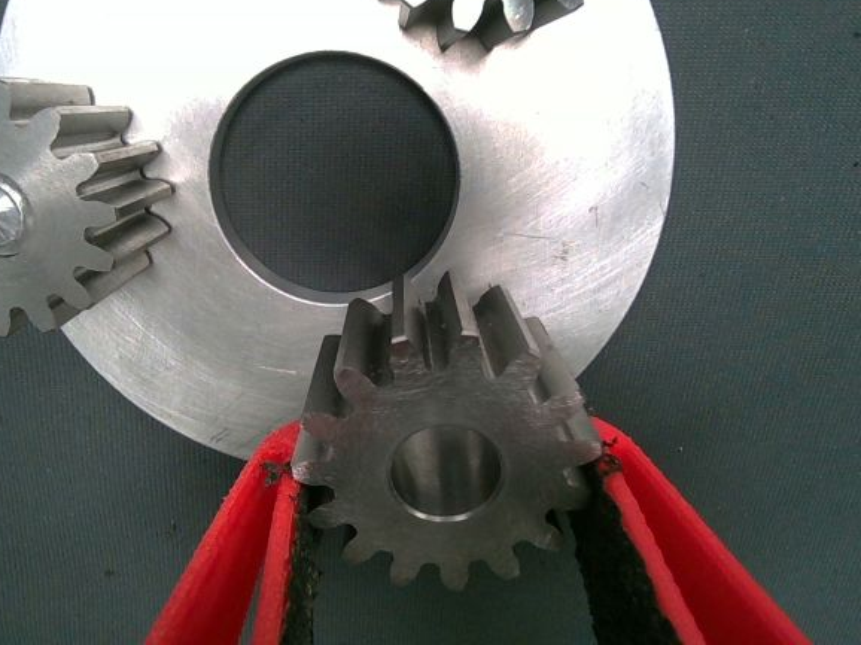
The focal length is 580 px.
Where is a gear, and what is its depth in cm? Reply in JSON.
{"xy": [32, 224], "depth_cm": 9.6}
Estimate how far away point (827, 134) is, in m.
0.125
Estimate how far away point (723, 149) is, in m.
0.125
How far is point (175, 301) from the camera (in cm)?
12.8
